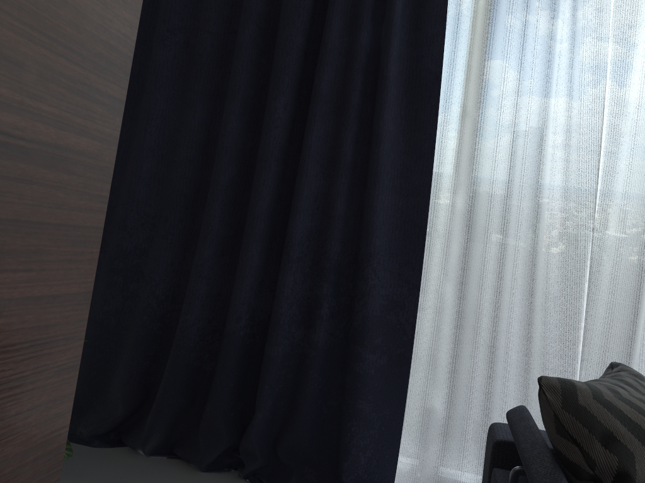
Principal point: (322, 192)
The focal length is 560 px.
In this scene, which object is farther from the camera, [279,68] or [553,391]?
[279,68]

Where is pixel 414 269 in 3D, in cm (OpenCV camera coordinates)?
(35, 30, 212)

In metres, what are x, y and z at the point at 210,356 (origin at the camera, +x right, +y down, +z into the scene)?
(-0.46, 0.68, 2.29)

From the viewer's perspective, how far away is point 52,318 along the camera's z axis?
979 millimetres

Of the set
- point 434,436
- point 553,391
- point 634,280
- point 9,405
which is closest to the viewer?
point 9,405

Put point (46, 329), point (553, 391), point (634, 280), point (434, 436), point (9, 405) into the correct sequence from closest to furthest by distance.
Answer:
1. point (9, 405)
2. point (46, 329)
3. point (553, 391)
4. point (634, 280)
5. point (434, 436)

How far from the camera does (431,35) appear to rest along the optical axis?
220cm

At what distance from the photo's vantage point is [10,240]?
86cm

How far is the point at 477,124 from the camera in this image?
2.15 metres

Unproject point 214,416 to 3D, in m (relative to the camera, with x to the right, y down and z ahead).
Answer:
(-0.42, 0.87, 2.16)

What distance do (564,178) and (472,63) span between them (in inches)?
22.9

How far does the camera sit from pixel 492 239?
2.15 m

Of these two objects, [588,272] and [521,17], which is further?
[521,17]

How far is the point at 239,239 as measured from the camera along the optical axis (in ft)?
7.61

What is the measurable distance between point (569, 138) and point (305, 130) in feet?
3.30

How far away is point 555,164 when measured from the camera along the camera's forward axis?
83.9 inches

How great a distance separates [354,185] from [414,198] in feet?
0.82

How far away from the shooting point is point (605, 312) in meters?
2.04

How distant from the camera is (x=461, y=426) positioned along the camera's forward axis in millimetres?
2092

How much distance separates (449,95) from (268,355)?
4.08 ft

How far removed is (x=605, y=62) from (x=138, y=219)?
1.97 meters

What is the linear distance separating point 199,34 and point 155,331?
1269 mm

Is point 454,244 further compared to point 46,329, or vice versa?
point 454,244
